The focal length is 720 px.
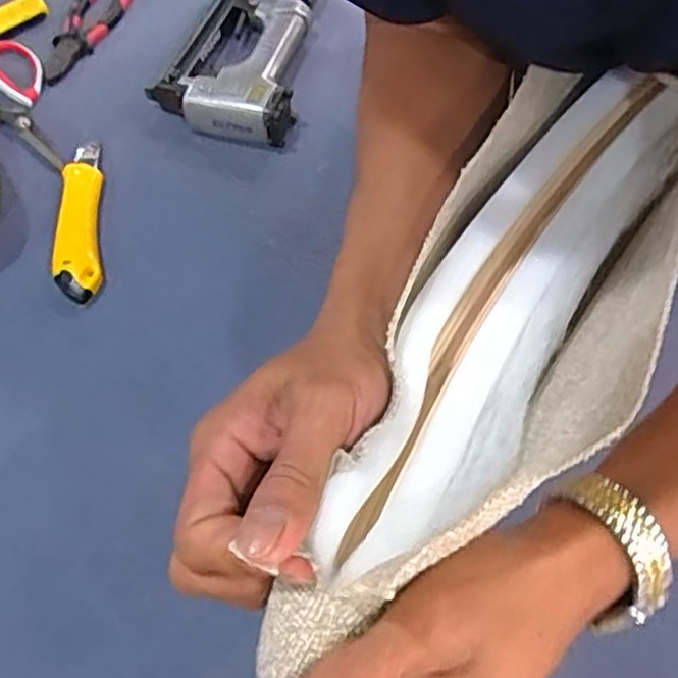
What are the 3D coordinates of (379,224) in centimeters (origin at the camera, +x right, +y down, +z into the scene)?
(2.0, -5.5, 34.4)

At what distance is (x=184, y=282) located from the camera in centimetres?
57.4

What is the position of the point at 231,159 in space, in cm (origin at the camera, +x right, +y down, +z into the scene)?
(-9.6, -16.2, 63.9)

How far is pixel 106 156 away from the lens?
63.1cm

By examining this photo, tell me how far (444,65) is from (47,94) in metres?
0.44

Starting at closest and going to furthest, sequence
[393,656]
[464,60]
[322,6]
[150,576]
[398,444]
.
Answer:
[393,656]
[398,444]
[464,60]
[150,576]
[322,6]

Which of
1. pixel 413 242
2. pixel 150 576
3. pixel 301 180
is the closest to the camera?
pixel 413 242

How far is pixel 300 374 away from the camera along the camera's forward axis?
27.3 cm

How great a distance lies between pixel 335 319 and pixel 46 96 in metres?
0.50

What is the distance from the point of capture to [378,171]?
14.20 inches

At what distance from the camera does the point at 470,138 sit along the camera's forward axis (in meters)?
0.37

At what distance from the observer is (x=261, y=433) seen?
27.6 cm

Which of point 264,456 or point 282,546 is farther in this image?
point 264,456

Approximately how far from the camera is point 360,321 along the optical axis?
1.014 feet

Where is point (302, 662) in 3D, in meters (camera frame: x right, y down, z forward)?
(-0.012, 0.106, 0.242)

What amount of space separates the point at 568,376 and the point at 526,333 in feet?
0.08

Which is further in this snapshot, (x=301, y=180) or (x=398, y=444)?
(x=301, y=180)

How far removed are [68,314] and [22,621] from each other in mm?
222

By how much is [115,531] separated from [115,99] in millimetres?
405

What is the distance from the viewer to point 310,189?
616mm

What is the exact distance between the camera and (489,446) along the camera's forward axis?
0.27 m

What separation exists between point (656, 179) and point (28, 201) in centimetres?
49.9

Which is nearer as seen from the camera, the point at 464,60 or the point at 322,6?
the point at 464,60
